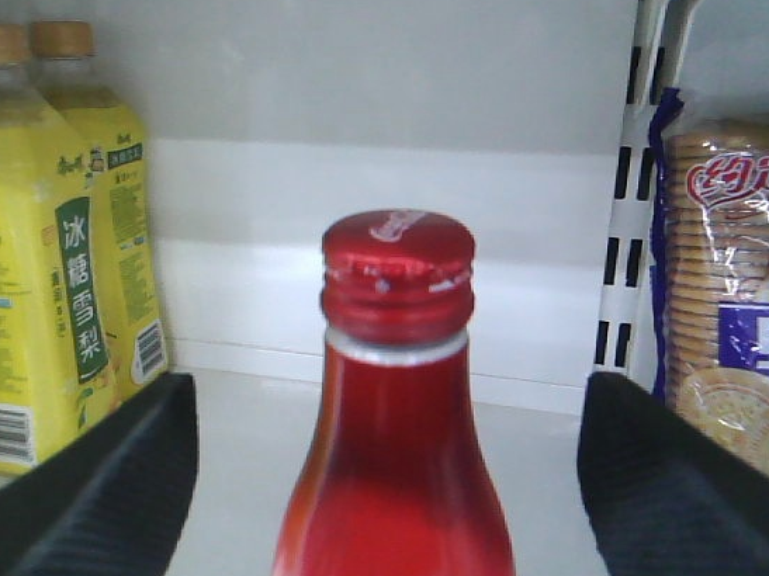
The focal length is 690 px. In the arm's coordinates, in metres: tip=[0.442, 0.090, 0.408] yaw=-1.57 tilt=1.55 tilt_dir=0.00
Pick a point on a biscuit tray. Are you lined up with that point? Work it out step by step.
Biscuit tray: pixel (695, 530)
Spot straight below the gripper: (391, 444)
Error right in the picture: about 0.034 m
Error up in the picture: about -0.038 m
Picture right, in the arm's axes = (cos(yaw), sin(yaw)) = (cos(-1.57), sin(-1.57)) = (0.001, -1.000)
Picture up, in the arm's axes = (-sin(yaw), cos(yaw)) = (1.000, 0.001)
Move = error right * picture right + error up * picture up = 0.034 * (0.001, -1.000) + (-0.038) * (1.000, 0.001) = (-0.038, -0.034) m
New position = tip + move = (0.442, 0.090) + (-0.038, -0.034) = (0.404, 0.056) m
Length of the move = sqrt((-0.038)^2 + (-0.034)^2) = 0.051 m
Lined up (within 0.02 m)? 0.051 >= 0.02, so no
